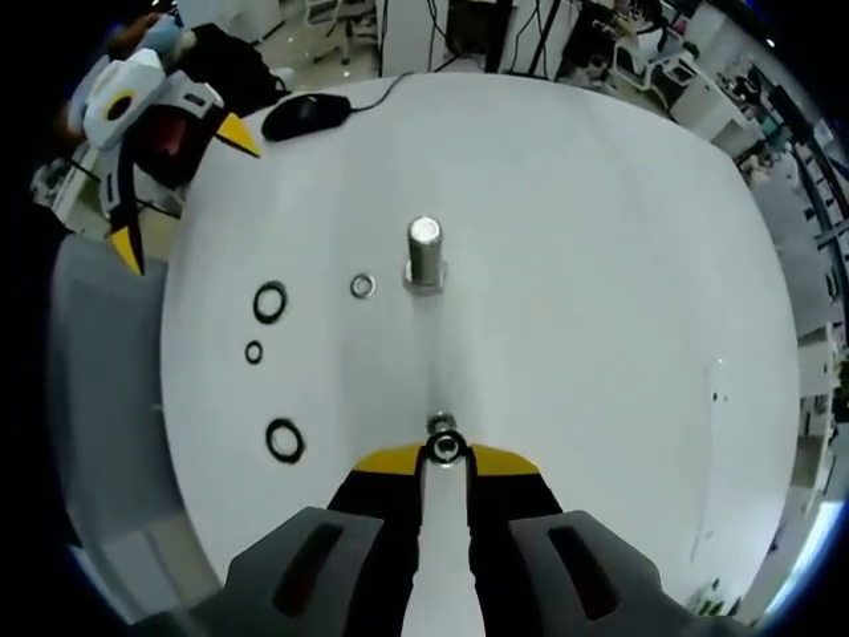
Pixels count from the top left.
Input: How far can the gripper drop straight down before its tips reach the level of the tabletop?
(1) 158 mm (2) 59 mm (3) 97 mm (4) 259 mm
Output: 2
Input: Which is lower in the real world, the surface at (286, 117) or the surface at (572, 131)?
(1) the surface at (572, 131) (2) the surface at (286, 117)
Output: 1
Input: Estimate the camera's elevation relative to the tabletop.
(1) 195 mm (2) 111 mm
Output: 1
